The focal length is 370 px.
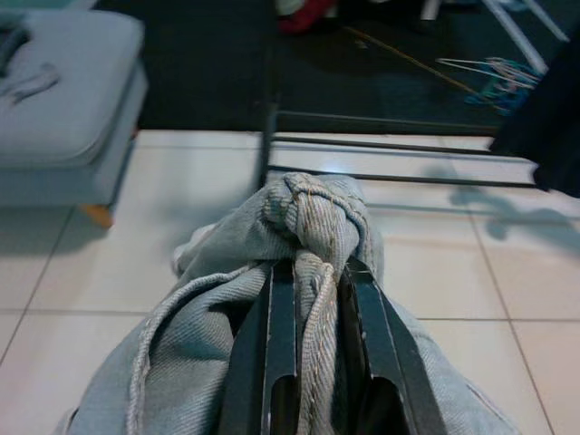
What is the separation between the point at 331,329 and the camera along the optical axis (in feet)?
0.26

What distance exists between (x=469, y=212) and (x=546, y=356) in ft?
1.29

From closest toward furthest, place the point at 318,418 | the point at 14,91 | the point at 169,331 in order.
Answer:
the point at 318,418 → the point at 169,331 → the point at 14,91

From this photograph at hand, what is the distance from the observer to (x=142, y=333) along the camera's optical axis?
0.09 meters

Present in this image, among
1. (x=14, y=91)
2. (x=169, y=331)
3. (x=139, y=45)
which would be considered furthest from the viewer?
(x=139, y=45)

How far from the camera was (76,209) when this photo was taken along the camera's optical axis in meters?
0.96

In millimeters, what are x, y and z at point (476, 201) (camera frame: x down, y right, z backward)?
(-44, 519, -1052)

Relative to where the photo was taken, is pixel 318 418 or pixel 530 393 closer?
pixel 318 418

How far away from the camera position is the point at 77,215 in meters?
0.95

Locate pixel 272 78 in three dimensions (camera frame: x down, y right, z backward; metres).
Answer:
(-0.253, -0.039, -0.675)

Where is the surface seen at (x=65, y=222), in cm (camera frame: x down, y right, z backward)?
(1.4, -58.2, -93.9)

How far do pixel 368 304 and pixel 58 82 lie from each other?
2.839 feet

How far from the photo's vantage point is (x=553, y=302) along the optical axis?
2.868ft

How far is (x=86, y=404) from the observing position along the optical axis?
8.5 centimetres

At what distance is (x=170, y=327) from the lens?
90 mm

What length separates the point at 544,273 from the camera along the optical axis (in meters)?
0.92

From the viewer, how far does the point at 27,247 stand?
2.931ft

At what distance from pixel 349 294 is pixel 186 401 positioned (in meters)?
0.04

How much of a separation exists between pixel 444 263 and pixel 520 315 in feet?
0.65

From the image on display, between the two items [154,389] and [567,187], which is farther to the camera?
[567,187]

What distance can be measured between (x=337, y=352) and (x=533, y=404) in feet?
2.91

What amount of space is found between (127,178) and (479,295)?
96.7 centimetres

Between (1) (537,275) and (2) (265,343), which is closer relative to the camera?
(2) (265,343)
